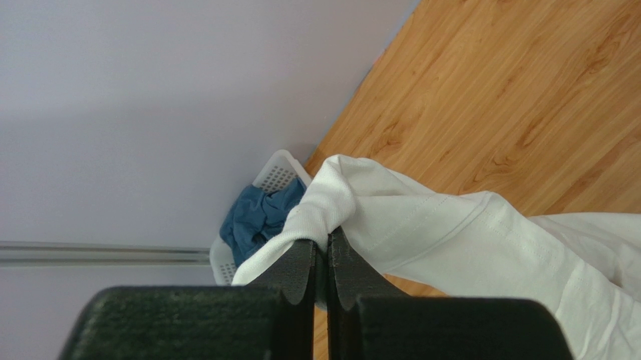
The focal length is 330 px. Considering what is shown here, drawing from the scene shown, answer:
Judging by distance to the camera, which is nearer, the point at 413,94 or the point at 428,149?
the point at 428,149

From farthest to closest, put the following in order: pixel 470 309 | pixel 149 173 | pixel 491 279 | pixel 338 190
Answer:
pixel 149 173 > pixel 491 279 > pixel 338 190 > pixel 470 309

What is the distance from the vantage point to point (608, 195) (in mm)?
408

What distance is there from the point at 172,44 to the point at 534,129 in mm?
547

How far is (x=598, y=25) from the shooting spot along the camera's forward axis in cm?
44.5

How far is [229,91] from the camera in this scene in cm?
57.0

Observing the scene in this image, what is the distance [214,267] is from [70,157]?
38.7 centimetres

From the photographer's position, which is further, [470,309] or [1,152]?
[1,152]

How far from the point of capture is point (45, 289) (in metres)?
0.56

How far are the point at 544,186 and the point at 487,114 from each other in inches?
5.59

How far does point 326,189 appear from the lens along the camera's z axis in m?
0.14

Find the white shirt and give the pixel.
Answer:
(421, 225)

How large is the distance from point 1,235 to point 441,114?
76.3cm

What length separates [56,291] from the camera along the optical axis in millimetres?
565

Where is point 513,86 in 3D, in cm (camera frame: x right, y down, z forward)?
(29.4, -15.2, 50.5)

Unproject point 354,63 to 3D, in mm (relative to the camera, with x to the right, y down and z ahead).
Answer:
(62, -249, 674)

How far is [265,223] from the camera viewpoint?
70.5 cm

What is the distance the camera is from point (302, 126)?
27.89 inches
